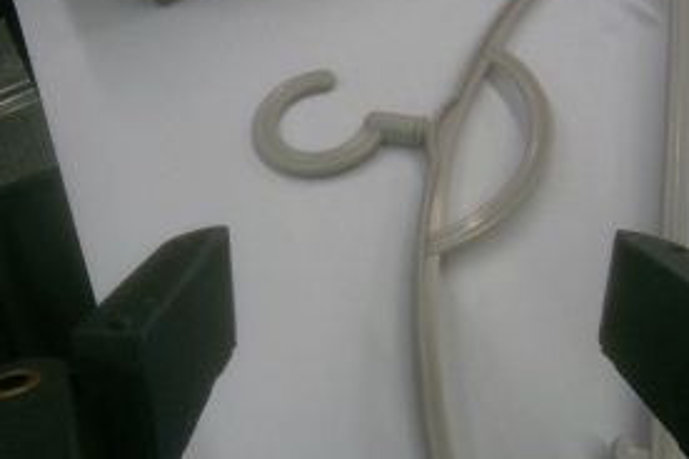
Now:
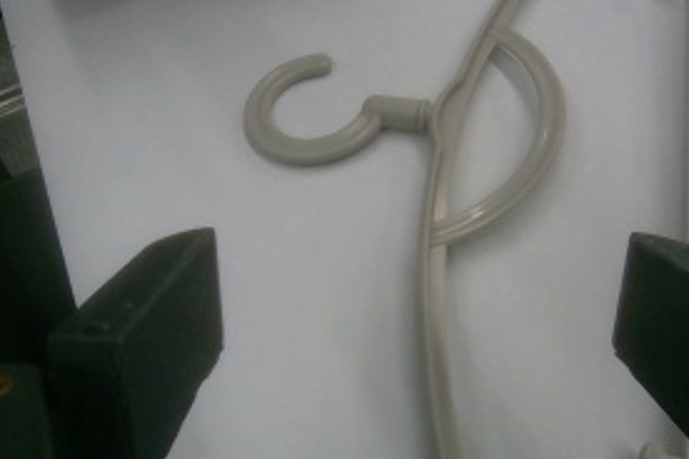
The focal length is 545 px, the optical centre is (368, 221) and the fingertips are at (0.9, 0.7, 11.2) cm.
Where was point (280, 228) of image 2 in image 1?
[286, 236]
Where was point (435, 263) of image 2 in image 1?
[430, 271]
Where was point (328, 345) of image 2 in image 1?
[329, 347]
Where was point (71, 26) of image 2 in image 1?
[86, 38]
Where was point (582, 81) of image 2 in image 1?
[570, 98]
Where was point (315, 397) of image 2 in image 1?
[317, 395]
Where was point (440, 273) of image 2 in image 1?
[434, 280]
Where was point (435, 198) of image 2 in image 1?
[431, 209]
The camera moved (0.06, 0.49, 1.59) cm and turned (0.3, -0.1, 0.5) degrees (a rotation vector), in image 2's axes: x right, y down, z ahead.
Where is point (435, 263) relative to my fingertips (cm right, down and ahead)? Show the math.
Same point in image 1: (430, 271)
Lens distortion: small
With the camera's turn undone = (430, 271) rotated by (-0.3, 0.1, -0.5) degrees = (431, 273)
Disparity in y = 273 - 263 = 10 px
Pixels from centre = 273 - 221 = 52 px
Depth = (focal length * move down - pixels from centre * move ahead) / disparity = (545 * 0.49 - 52 * 1.59) / 10 = (267.05 - 82.68) / 10 = 184.37 / 10 = 18.4 cm
Right of the camera = (x - centre x) * depth / focal length = (435 - 368) * 18.4 / 545 = 2.3 cm
Down from the camera = (y - centre y) * depth / focal length = (263 - 221) * 18.4 / 545 = 1.4 cm
From the fingertips = (right, down, depth) - fingertips = (2.3, 1.4, 18.4) - (0.9, 0.7, 11.2) = (1.4, 0.7, 7.2) cm
Would the fingertips close on that exact spot? no
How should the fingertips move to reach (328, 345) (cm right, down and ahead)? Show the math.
Same point in image 1: (329, 347)
Lens distortion: small
With the camera's turn undone = (329, 347) rotated by (-0.3, 0.1, -0.5) degrees = (331, 350)
Disparity in y = 350 - 345 = 5 px, too small to triangulate
Estimated depth: about 18.6 cm
Right of the camera = (x - centre x) * depth / focal length = (328 - 368) * 18.6 / 545 = -1.4 cm
Down from the camera = (y - centre y) * depth / focal length = (345 - 221) * 18.6 / 545 = 4.2 cm
From the fingertips = (right, down, depth) - fingertips = (-1.4, 4.2, 18.6) - (0.9, 0.7, 11.2) = (-2.3, 3.5, 7.4) cm
Would the fingertips close on that exact spot? no
